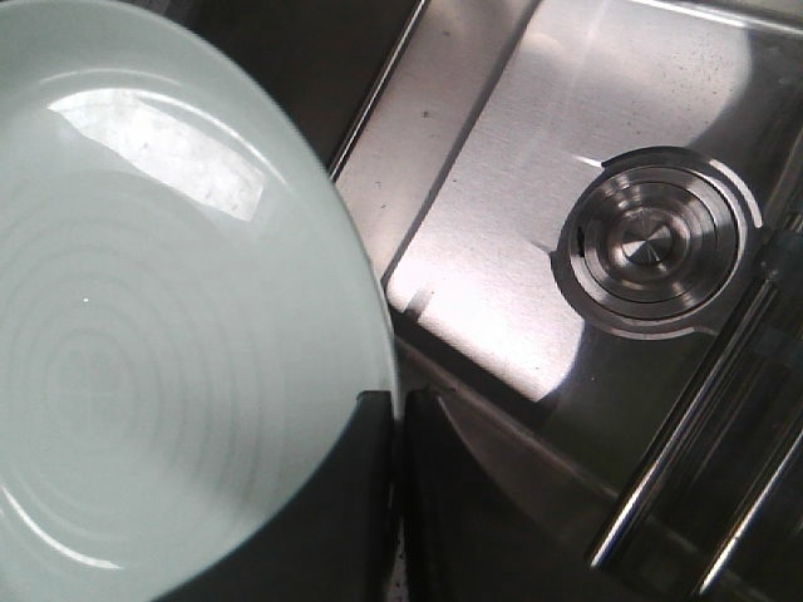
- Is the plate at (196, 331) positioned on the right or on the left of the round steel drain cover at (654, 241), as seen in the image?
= left
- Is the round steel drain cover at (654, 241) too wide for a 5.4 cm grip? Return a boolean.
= true
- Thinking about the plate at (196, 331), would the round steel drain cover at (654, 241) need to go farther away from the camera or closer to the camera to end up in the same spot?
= closer
